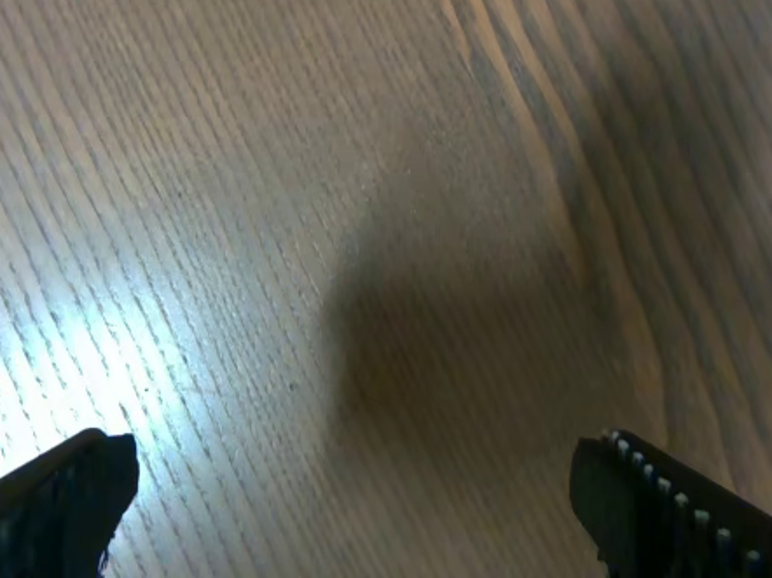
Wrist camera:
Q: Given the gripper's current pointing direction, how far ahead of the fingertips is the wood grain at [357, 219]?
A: 3.8 in more.
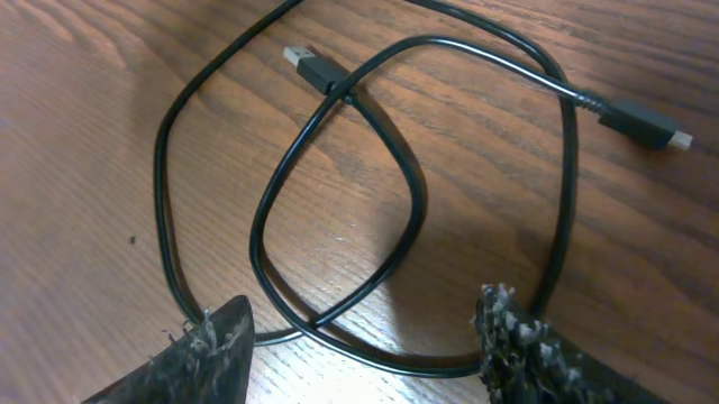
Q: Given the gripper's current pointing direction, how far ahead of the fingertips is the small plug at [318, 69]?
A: 4.1 in more.
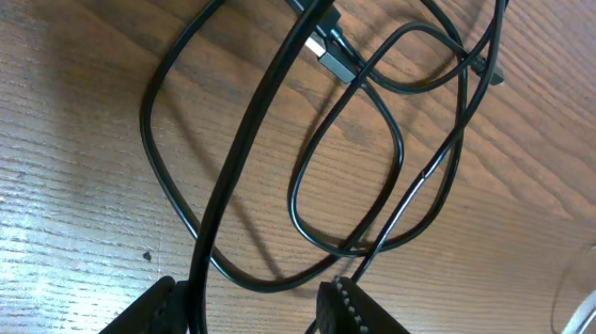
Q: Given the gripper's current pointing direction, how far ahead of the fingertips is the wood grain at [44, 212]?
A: 1.8 in more.
